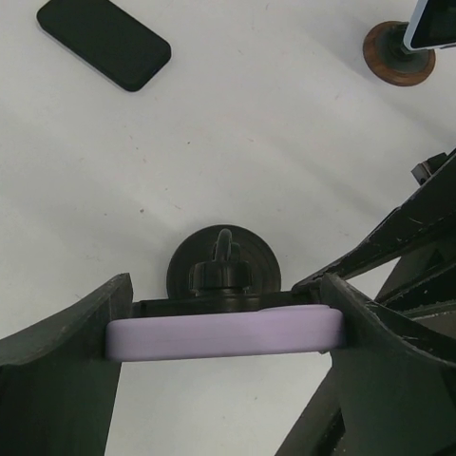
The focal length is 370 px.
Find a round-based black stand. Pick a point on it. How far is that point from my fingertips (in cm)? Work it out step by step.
Where the fingertips would meet: pixel (229, 275), depth: about 14.9 cm
Round-based black stand: pixel (400, 66), depth: about 45.4 cm
Forward = object depth - fingertip depth = 45.4 - 14.9 = 30.5 cm
Right of the fingertips: about 20.7 cm
Down from the fingertips: about -22.0 cm
Distance = sqrt(forward^2 + right^2 + down^2) = sqrt(30.5^2 + 20.7^2 + (-22.0)^2) = 42.9 cm
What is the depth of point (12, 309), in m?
0.353
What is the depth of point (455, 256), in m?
0.140
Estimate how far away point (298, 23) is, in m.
0.467
